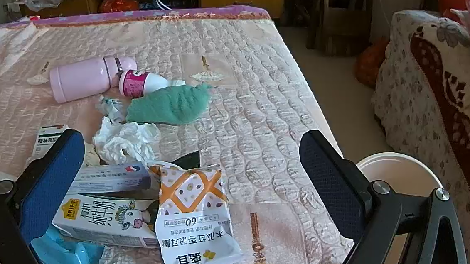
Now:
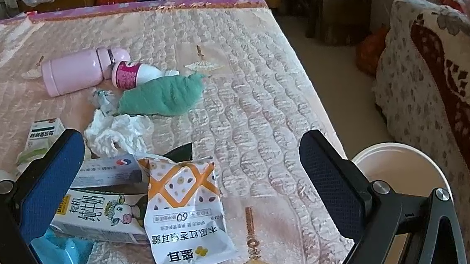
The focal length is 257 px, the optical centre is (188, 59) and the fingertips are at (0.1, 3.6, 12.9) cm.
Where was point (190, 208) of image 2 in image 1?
[198, 213]
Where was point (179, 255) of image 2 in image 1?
[187, 259]
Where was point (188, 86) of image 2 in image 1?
[195, 96]
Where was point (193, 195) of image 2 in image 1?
[201, 201]
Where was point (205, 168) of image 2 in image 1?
[213, 175]
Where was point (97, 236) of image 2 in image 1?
[106, 240]
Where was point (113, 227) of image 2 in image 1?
[123, 232]
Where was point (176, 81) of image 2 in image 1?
[183, 91]
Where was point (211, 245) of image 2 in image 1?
[219, 249]
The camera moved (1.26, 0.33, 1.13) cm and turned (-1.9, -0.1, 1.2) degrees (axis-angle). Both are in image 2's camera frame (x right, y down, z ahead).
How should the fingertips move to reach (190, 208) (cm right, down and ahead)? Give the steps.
Match in image 1: (198, 213)
Lens distortion: too large to triangulate
Estimated depth ≈ 22.7 cm
Right of the camera ≈ 0.2 cm
Down from the camera ≈ 14.9 cm
From the fingertips = (right, down, depth) - fingertips = (0.2, 14.9, 22.7) - (0.1, 3.6, 12.9) = (0.1, 11.3, 9.8) cm
Between the fingers? no
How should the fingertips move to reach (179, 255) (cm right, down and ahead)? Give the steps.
Match in image 1: (187, 259)
Lens distortion: too large to triangulate
Estimated depth ≈ 19.1 cm
Right of the camera ≈ -0.8 cm
Down from the camera ≈ 18.6 cm
From the fingertips = (right, down, depth) - fingertips = (-0.8, 18.6, 19.1) - (0.1, 3.6, 12.9) = (-0.9, 15.0, 6.2) cm
Between the fingers? no
